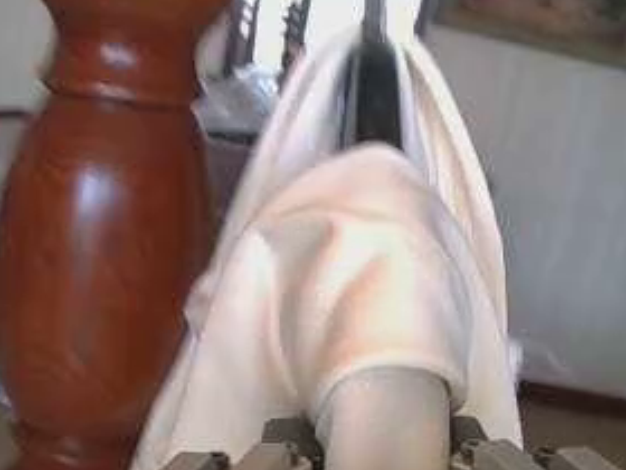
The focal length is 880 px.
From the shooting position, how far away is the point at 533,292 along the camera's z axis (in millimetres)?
3563

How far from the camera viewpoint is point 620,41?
10.959ft

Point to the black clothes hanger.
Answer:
[372, 97]

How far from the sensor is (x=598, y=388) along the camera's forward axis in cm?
365.9

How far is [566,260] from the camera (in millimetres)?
3538

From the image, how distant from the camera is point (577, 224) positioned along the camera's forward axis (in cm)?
350.6

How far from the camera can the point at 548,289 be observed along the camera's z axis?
356.3cm

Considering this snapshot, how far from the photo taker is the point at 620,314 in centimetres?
359.1

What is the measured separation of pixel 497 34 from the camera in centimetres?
331.7

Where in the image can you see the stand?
[126,133]
